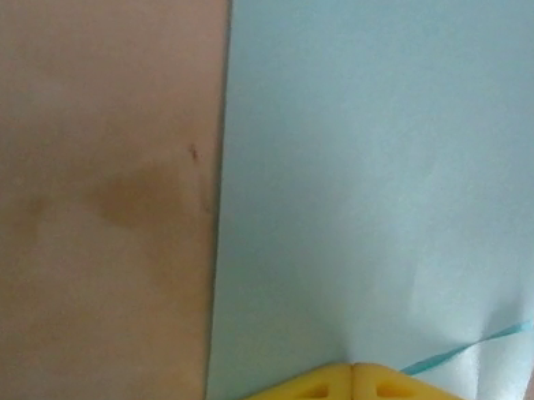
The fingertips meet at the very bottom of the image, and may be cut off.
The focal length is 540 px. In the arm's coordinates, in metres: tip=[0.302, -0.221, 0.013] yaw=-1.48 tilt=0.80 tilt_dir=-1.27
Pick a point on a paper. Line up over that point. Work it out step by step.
Paper: at (417, 7)
Going straight down, the gripper lands at: (344, 387)
Gap right in the picture ≈ 0.014 m
Gap up in the picture ≈ 0.064 m
Picture right, in the arm's axes = (cos(yaw), sin(yaw)) = (cos(-1.48), sin(-1.48)) = (0.091, -0.996)
Picture up, in the arm's axes = (-sin(yaw), cos(yaw)) = (0.996, 0.091)
Move = gap right × picture right + gap up × picture up = 0.014 × (0.091, -0.996) + 0.064 × (0.996, 0.091) = (0.065, -0.008) m
Target = tip + move = (0.302, -0.221) + (0.065, -0.008) = (0.367, -0.229) m
Distance to move = √(0.065² + (-0.008)²) = 0.065 m
Lined up to begin with (within 0.02 m)? 0.065 ≥ 0.02, so no
